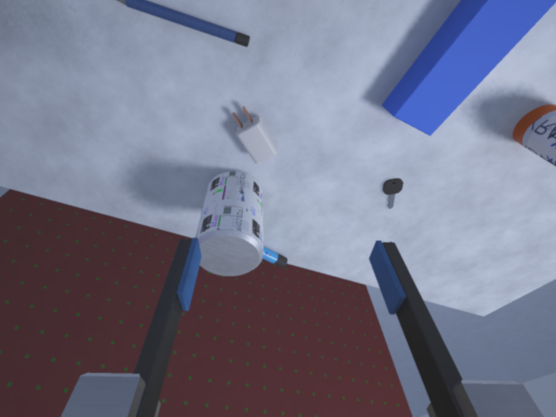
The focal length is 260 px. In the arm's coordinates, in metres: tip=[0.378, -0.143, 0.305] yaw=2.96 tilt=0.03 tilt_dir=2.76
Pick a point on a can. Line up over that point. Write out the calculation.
Can: at (231, 225)
Spot straight below the gripper: (270, 94)
Gap right in the image ~ -0.040 m
Gap up in the image ~ -0.095 m
Image right, in the arm's axes = (cos(yaw), sin(yaw)) = (cos(2.96), sin(2.96)) = (-0.984, 0.181)
Image up, in the arm's axes = (-sin(yaw), cos(yaw)) = (-0.181, -0.984)
Move = gap right * image right + gap up * image up = -0.040 * (-0.984, 0.181) + (-0.095) * (-0.181, -0.984) = (0.057, 0.086) m
Target = tip + move = (0.378, -0.143) + (0.057, 0.086) = (0.435, -0.057) m
Length of the move = sqrt(0.057**2 + 0.086**2) = 0.103 m
Already lined up (within 0.02 m)? 0.103 >= 0.02, so no
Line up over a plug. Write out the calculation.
Plug: at (256, 138)
Spot straight below the gripper: (270, 94)
Gap right in the image ~ -0.015 m
Gap up in the image ~ -0.038 m
Image right, in the arm's axes = (cos(yaw), sin(yaw)) = (cos(2.96), sin(2.96)) = (-0.984, 0.181)
Image up, in the arm's axes = (-sin(yaw), cos(yaw)) = (-0.181, -0.984)
Move = gap right * image right + gap up * image up = -0.015 * (-0.984, 0.181) + (-0.038) * (-0.181, -0.984) = (0.022, 0.035) m
Target = tip + move = (0.378, -0.143) + (0.022, 0.035) = (0.400, -0.108) m
Length of the move = sqrt(0.022**2 + 0.035**2) = 0.041 m
Already lined up (within 0.02 m)? 0.041 >= 0.02, so no
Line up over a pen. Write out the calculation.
Pen: at (180, 17)
Spot straight below the gripper: (270, 94)
Gap right in the image ~ -0.080 m
Gap up in the image ~ 0.069 m
Image right, in the arm's axes = (cos(yaw), sin(yaw)) = (cos(2.96), sin(2.96)) = (-0.984, 0.181)
Image up, in the arm's axes = (-sin(yaw), cos(yaw)) = (-0.181, -0.984)
Move = gap right * image right + gap up * image up = -0.080 * (-0.984, 0.181) + 0.069 * (-0.181, -0.984) = (0.066, -0.082) m
Target = tip + move = (0.378, -0.143) + (0.066, -0.082) = (0.444, -0.225) m
Length of the move = sqrt(0.066**2 + (-0.082)**2) = 0.105 m
Already lined up (within 0.02 m)? 0.105 >= 0.02, so no
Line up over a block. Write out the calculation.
Block: at (471, 43)
Spot straight below the gripper: (270, 94)
Gap right in the image ~ 0.168 m
Gap up in the image ~ 0.053 m
Image right, in the arm's axes = (cos(yaw), sin(yaw)) = (cos(2.96), sin(2.96)) = (-0.984, 0.181)
Image up, in the arm's axes = (-sin(yaw), cos(yaw)) = (-0.181, -0.984)
Move = gap right * image right + gap up * image up = 0.168 * (-0.984, 0.181) + 0.053 * (-0.181, -0.984) = (-0.175, -0.022) m
Target = tip + move = (0.378, -0.143) + (-0.175, -0.022) = (0.203, -0.165) m
Length of the move = sqrt((-0.175)**2 + (-0.022)**2) = 0.176 m
Already lined up (within 0.02 m)? 0.176 >= 0.02, so no
